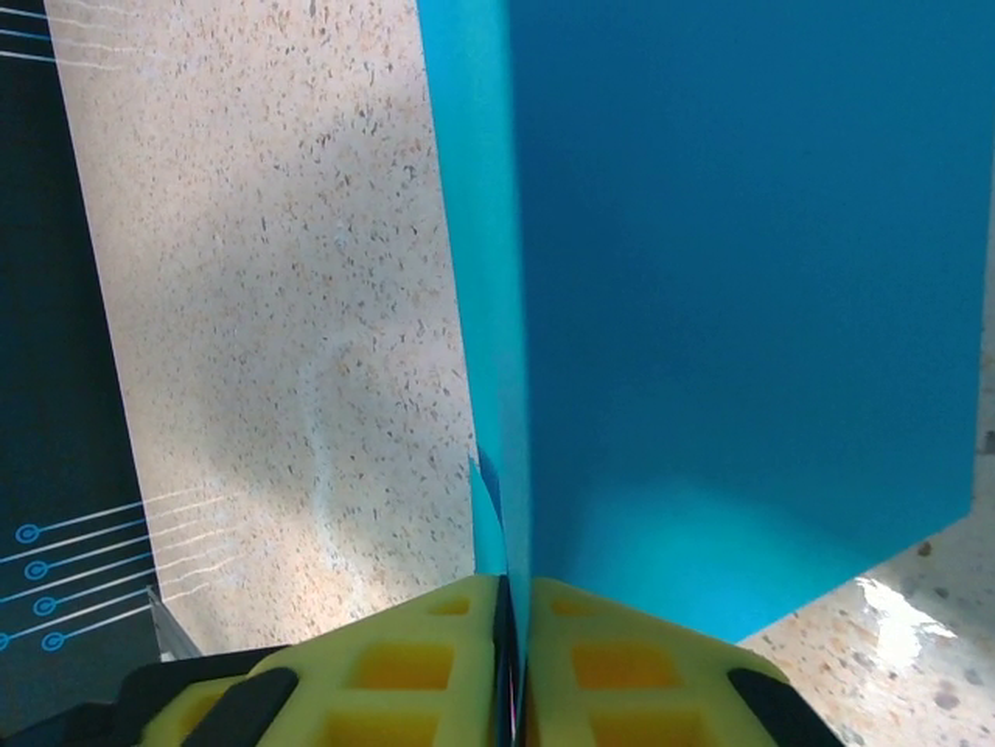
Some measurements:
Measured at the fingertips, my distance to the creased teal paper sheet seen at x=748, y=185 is 2.9 inches.
